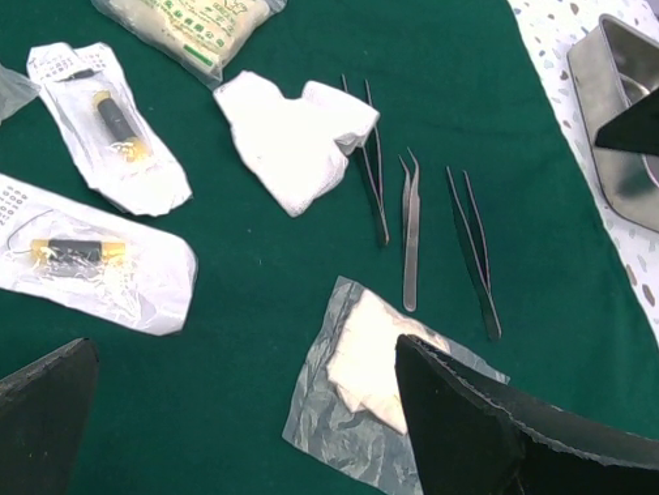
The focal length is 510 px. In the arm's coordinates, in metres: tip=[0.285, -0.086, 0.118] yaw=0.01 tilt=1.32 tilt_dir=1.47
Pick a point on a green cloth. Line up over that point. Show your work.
Green cloth: pixel (189, 481)
Where the gripper would land: (167, 405)
Error right in the image ≈ 0.013 m
Error up in the image ≈ -0.032 m
Image right, in the arm's axes = (cos(yaw), sin(yaw)) = (cos(0.01), sin(0.01)) = (1.000, 0.010)
Image up, in the arm's axes = (-sin(yaw), cos(yaw)) = (-0.010, 1.000)
Move = error right × image right + error up × image up = 0.013 × (1.000, 0.010) + (-0.032) × (-0.010, 1.000) = (0.013, -0.032) m
New position = tip + move = (0.285, -0.086) + (0.013, -0.032) = (0.298, -0.118) m
Length of the move = √(0.013² + (-0.032)²) = 0.035 m
Lined up before moving (within 0.02 m)? 0.035 ≥ 0.02, so no
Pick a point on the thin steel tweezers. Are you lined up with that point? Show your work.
Thin steel tweezers: pixel (467, 222)
Where the gripper would land: (167, 405)
Error right in the image ≈ 0.207 m
Error up in the image ≈ 0.145 m
Image right, in the arm's axes = (cos(yaw), sin(yaw)) = (cos(0.01), sin(0.01)) = (1.000, 0.010)
Image up, in the arm's axes = (-sin(yaw), cos(yaw)) = (-0.010, 1.000)
Move = error right × image right + error up × image up = 0.207 × (1.000, 0.010) + 0.145 × (-0.010, 1.000) = (0.206, 0.147) m
New position = tip + move = (0.285, -0.086) + (0.206, 0.147) = (0.491, 0.061) m
Length of the move = √(0.206² + 0.147²) = 0.253 m
Lined up (within 0.02 m)? 0.253 ≥ 0.02, so no
